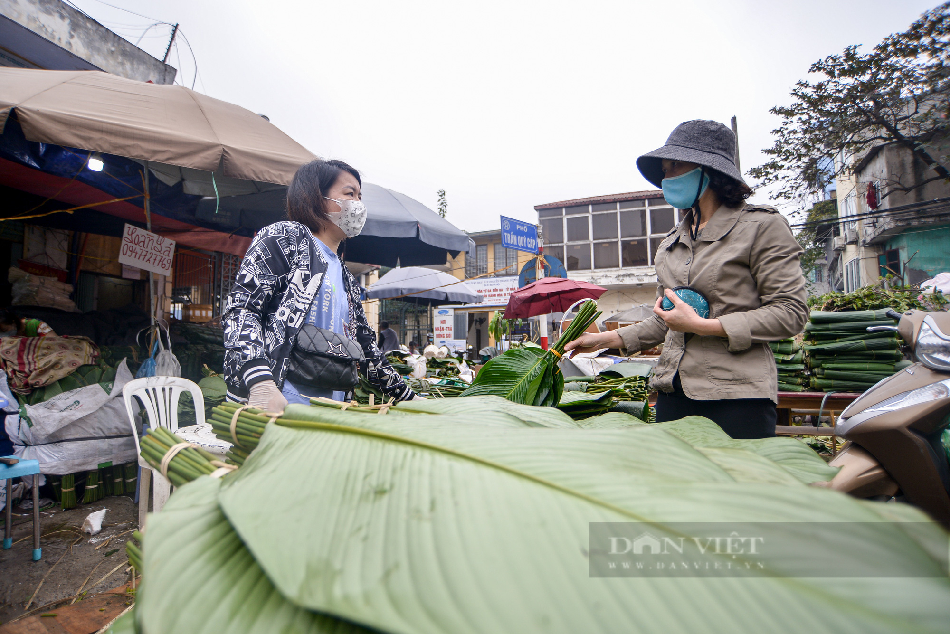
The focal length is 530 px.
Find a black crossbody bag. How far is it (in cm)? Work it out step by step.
Pixel: (324, 356)
Edge pixels: (320, 276), (337, 390)
Span in the image = √((337 - 320)² + (390 - 276)²) = 115 px
True span ≈ 34.2 cm
Distance from the camera = focal length × true span / span in the image = 530 × 34.2 / 115 = 157.6 cm
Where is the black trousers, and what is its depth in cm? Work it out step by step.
Pixel: (720, 412)
Edge pixels: (656, 401), (774, 422)
Span in the image = √((774 - 656)² + (422 - 401)²) = 120 px
True span ≈ 34.3 cm
Distance from the camera = focal length × true span / span in the image = 530 × 34.3 / 120 = 151.5 cm
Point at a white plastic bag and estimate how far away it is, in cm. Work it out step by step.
Pixel: (77, 429)
Edge pixels: (13, 449), (127, 414)
Span in the image = √((127 - 13)² + (449 - 414)²) = 119 px
True span ≈ 71.2 cm
Distance from the camera = focal length × true span / span in the image = 530 × 71.2 / 119 = 317.1 cm
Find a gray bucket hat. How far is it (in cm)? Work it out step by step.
Pixel: (693, 150)
Edge pixels: (636, 160), (734, 142)
Span in the image = √((734 - 636)² + (160 - 142)²) = 100 px
True span ≈ 30.0 cm
Distance from the camera = focal length × true span / span in the image = 530 × 30.0 / 100 = 159.0 cm
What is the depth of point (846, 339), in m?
3.529
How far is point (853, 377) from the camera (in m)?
3.492
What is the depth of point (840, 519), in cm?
55.7
